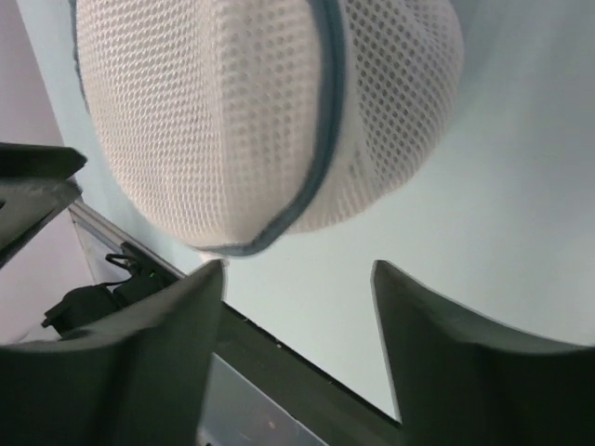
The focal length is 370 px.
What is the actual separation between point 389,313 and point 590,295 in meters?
0.168

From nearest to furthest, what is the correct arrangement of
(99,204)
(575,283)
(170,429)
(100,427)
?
(100,427) → (170,429) → (575,283) → (99,204)

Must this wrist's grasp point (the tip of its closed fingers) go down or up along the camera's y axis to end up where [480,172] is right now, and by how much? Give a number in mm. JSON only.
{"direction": "up", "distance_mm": 46}

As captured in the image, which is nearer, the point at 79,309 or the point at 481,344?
the point at 481,344

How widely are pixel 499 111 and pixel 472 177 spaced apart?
0.042 meters

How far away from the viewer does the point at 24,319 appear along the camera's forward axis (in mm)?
728

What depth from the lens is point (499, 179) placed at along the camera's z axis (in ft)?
0.701

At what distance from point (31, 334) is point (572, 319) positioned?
895 mm

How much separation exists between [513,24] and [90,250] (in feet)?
2.550

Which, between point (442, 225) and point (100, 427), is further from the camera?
point (442, 225)

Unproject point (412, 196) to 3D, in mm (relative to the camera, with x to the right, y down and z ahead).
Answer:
(81, -17, 253)

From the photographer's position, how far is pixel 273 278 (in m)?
0.391

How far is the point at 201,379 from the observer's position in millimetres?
117

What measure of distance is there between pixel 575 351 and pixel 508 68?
0.191m

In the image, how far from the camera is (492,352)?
0.057 meters

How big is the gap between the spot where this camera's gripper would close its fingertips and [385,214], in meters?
0.142

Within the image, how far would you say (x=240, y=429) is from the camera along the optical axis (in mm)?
633

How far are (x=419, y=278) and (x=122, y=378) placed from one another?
0.247 metres

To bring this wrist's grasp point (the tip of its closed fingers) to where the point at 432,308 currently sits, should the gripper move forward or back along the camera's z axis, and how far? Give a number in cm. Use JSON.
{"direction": "back", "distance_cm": 5.7}

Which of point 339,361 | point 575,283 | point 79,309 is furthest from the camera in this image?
point 79,309

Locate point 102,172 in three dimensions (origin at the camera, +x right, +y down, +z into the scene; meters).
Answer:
(-0.291, -0.073, 0.548)

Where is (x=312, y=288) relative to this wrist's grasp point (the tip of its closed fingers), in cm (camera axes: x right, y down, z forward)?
(1.8, 5.0, 20.9)

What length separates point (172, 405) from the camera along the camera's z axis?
0.301ft

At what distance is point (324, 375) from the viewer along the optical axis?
0.408 meters

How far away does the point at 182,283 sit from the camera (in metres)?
0.116

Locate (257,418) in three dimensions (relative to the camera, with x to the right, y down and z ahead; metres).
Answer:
(-0.059, 0.311, 0.563)

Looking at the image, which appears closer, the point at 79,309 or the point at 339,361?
the point at 339,361
